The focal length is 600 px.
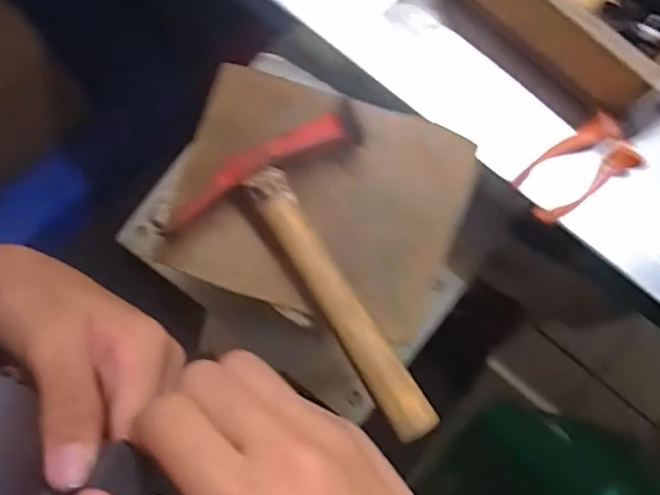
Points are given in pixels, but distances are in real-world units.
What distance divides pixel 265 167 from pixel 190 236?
0.231 feet

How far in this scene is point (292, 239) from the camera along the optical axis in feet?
1.26

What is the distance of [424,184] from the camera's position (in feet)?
1.32

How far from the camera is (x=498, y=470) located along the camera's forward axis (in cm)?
114.2

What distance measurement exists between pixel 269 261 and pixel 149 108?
529mm

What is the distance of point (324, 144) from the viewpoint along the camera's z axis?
386mm

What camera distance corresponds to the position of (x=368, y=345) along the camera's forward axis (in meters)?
0.38

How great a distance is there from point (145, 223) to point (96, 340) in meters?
0.33

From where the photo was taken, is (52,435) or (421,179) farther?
(421,179)

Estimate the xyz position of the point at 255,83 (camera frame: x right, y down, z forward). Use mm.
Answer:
(-52, -114, 414)

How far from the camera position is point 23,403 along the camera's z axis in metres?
0.22

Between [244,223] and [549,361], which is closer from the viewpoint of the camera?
[244,223]

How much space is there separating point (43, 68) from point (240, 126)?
1.528 ft

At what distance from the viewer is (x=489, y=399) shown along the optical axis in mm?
1135

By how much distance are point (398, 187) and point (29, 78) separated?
1.843 ft

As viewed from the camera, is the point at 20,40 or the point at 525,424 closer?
the point at 20,40

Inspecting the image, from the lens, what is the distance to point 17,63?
2.353 feet

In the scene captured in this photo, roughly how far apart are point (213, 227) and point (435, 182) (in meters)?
0.15

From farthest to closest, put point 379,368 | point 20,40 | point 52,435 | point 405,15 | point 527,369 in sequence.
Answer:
1. point 527,369
2. point 20,40
3. point 405,15
4. point 379,368
5. point 52,435

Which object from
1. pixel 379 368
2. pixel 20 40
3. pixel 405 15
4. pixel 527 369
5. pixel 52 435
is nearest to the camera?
pixel 52 435

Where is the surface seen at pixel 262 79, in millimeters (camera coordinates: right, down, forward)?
(-47, -117, 415)

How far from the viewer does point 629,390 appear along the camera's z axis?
1144 mm

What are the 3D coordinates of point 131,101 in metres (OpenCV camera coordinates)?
(-0.274, -0.202, 0.817)
